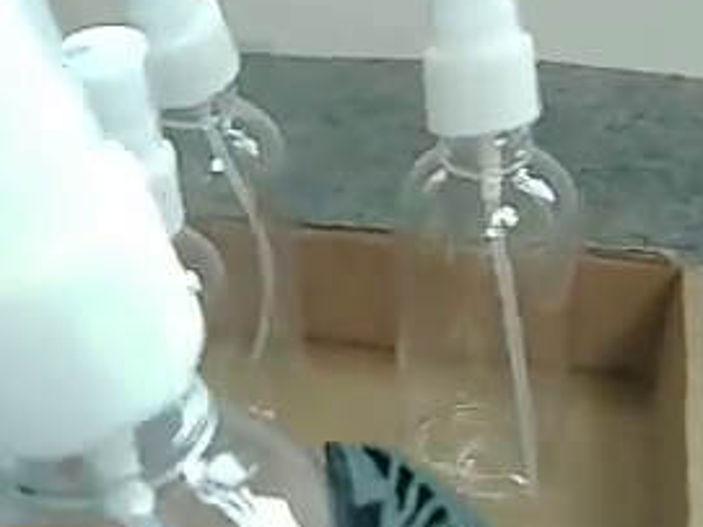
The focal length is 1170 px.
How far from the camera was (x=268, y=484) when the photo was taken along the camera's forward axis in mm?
111

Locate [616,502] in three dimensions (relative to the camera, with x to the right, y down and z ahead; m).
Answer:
(0.065, 0.059, 0.304)

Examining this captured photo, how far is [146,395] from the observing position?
0.305ft

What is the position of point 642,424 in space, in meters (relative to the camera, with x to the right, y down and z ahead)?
(0.076, 0.042, 0.324)

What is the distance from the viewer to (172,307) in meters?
0.09

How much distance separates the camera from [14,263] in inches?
3.21

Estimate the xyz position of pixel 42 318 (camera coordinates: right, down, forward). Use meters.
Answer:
(-0.023, 0.004, 0.084)

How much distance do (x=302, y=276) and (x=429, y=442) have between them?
0.07 m

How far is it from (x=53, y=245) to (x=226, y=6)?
0.43 m

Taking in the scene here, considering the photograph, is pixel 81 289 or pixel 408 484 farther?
pixel 408 484

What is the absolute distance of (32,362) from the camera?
0.09 m

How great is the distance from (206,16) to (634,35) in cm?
25.6

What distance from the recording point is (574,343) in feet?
1.10

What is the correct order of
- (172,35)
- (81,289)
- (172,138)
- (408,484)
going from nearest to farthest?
(81,289), (408,484), (172,35), (172,138)

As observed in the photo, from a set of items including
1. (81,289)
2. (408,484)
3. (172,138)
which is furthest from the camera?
(172,138)

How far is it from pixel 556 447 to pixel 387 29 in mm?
234

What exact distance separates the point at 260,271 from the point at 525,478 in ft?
0.28

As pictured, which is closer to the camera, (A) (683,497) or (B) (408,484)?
(B) (408,484)

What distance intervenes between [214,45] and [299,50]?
25.2cm

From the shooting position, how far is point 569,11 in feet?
1.53

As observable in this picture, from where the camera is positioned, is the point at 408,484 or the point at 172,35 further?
the point at 172,35

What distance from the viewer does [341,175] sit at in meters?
0.43

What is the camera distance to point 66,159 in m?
0.08
